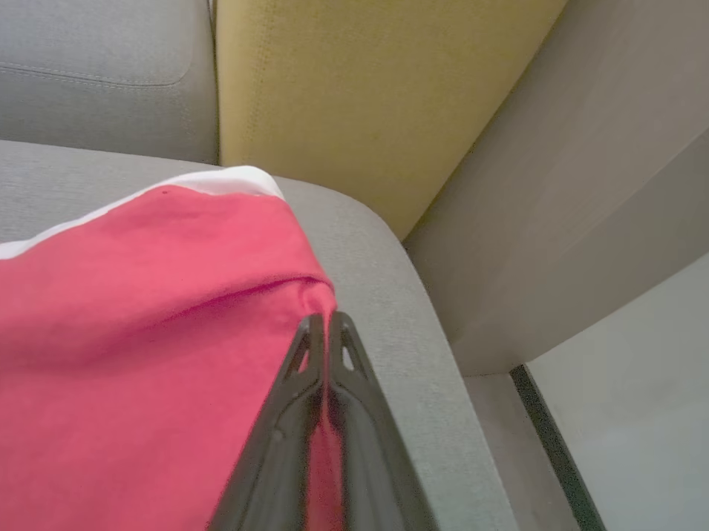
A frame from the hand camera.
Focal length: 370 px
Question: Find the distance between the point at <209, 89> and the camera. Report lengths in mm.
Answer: About 483 millimeters.

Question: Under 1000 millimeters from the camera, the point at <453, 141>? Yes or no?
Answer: Yes.

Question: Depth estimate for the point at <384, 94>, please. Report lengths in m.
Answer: About 0.380 meters.

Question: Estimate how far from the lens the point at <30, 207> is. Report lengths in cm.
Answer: About 21.7 centimeters.

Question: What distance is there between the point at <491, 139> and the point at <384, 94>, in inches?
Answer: About 7.1 inches.

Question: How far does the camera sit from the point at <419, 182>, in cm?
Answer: About 48.7 centimeters.

